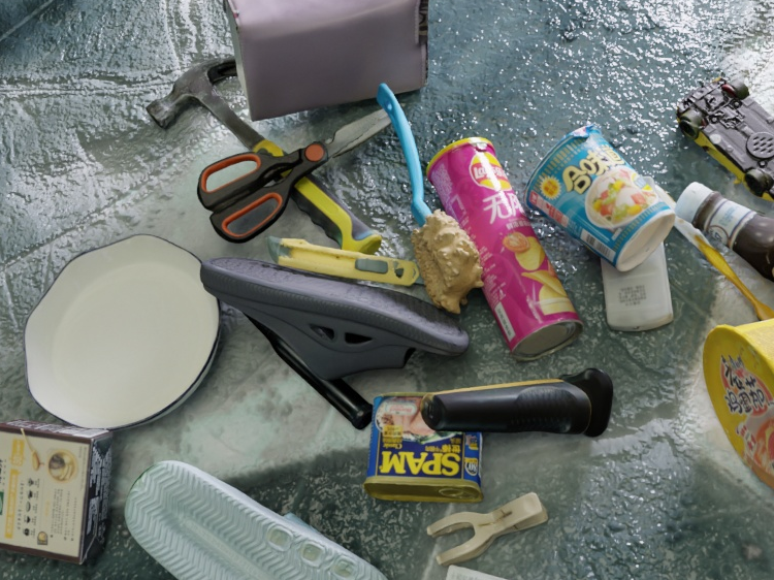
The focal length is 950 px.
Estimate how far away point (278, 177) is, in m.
0.951
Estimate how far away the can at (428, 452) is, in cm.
82.5
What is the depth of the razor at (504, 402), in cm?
80.0
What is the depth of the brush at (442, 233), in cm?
90.5
